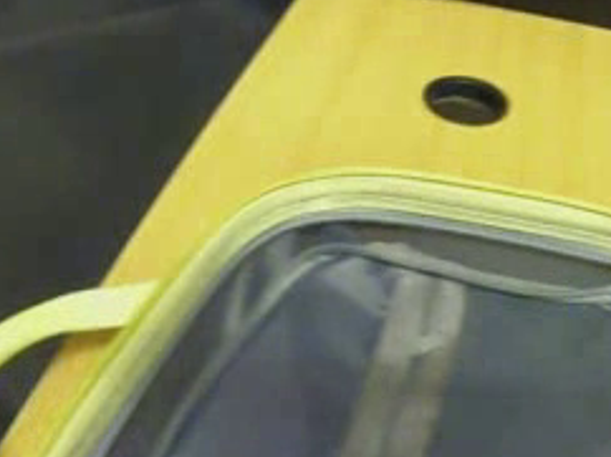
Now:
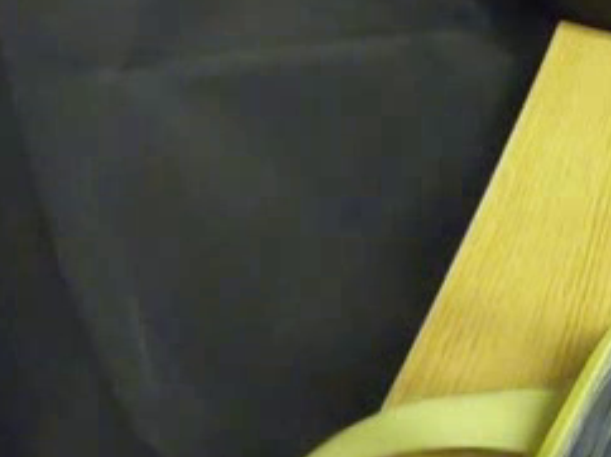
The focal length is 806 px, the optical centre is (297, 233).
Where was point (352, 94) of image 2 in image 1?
[125, 63]
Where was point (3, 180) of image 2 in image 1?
out of view
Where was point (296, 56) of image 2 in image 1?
[71, 34]
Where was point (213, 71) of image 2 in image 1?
[1, 54]
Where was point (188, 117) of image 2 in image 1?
out of view
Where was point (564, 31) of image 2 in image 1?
out of view
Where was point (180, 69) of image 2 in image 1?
out of view
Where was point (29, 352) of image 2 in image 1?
out of view
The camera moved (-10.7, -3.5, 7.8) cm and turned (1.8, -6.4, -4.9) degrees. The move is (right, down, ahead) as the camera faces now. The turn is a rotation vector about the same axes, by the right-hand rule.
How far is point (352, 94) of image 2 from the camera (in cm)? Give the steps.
Match in image 1: (125, 63)
Lens distortion: too large to triangulate
Depth ≈ 66.0 cm
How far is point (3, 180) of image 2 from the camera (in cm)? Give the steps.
Match in image 1: out of view, so can't triangulate
Depth ≈ 65.9 cm
